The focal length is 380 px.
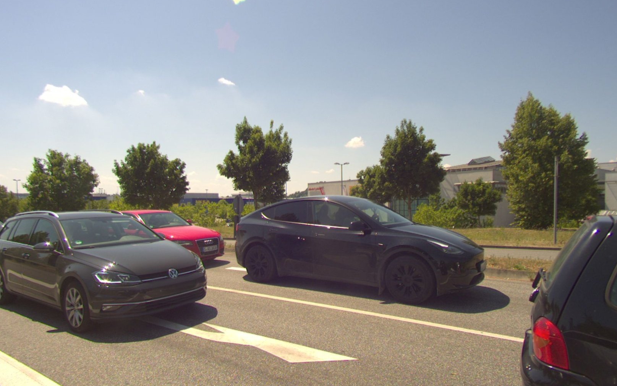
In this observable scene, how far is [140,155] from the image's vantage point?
36.6 metres

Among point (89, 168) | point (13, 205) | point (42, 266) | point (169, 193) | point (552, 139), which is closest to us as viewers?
point (42, 266)

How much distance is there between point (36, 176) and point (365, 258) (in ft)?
143

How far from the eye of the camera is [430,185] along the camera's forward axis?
29485 mm

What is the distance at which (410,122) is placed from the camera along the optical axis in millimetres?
29589

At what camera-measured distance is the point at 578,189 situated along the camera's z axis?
81.3ft

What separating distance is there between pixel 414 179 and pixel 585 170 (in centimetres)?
1016

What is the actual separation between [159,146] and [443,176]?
2770 centimetres

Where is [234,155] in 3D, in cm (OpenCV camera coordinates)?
(-560, -278, 2869)

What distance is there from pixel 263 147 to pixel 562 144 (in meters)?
19.2

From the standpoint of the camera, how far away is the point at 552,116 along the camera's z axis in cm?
2420

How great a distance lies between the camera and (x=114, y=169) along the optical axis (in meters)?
36.6

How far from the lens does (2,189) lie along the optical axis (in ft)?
181

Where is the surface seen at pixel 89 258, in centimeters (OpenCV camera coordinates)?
(-269, 78, 452)

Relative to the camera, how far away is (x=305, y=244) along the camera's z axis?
6.57 m

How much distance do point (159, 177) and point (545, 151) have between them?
30982mm

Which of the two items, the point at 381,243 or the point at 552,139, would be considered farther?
the point at 552,139

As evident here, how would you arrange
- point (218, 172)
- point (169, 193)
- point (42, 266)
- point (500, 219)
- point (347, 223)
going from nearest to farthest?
point (42, 266) < point (347, 223) < point (218, 172) < point (169, 193) < point (500, 219)

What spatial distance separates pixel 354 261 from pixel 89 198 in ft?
137

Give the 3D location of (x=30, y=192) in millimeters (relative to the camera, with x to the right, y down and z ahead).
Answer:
(-28805, -76, 37969)

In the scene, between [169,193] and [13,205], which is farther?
[13,205]

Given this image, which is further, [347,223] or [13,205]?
[13,205]

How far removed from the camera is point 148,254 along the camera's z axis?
4654mm
